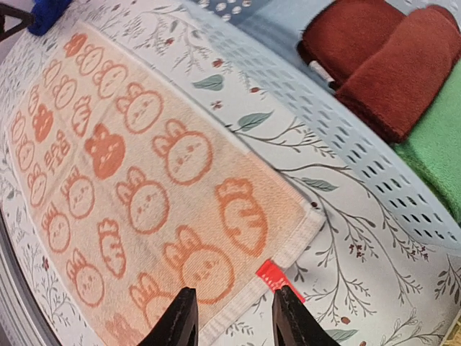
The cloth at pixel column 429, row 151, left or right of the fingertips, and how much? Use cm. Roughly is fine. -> right 12 cm
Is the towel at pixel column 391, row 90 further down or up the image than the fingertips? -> up
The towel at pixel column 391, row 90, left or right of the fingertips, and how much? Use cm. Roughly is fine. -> right 10 cm
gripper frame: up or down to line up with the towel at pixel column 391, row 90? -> up
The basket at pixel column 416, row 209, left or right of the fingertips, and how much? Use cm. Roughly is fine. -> right 11 cm
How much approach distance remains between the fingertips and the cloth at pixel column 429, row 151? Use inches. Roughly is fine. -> 2 in
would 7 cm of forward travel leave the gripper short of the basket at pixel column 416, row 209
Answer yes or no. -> no
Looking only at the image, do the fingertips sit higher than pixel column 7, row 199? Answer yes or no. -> no
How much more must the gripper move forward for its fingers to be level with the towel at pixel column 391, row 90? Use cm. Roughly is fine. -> 7 cm
